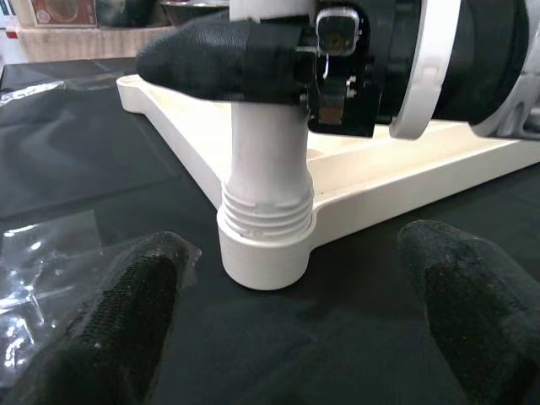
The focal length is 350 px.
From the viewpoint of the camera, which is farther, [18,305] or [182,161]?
[182,161]

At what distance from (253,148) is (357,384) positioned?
4.93 inches

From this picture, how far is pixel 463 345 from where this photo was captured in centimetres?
7.2

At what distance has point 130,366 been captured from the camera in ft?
0.212

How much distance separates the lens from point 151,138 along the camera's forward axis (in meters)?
0.381

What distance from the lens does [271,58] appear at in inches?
4.35

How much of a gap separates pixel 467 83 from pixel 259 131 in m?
0.078

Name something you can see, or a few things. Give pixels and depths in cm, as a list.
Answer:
- round corner socket [263, 254]: 18.4 cm

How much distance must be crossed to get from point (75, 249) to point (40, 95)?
13.18 inches

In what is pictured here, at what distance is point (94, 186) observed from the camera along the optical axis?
0.972 ft

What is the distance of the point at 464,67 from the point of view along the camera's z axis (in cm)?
10.5

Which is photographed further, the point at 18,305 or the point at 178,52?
the point at 18,305

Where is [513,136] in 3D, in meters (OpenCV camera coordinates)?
(0.089, -0.024, 0.127)

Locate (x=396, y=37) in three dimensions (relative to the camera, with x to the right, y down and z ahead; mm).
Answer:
(37, -49, 103)

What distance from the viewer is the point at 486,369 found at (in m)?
0.065

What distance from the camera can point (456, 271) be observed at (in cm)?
7.3

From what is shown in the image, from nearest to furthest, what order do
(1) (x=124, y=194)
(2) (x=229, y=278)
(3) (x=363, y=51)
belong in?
1. (3) (x=363, y=51)
2. (2) (x=229, y=278)
3. (1) (x=124, y=194)

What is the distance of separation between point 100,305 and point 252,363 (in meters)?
0.129
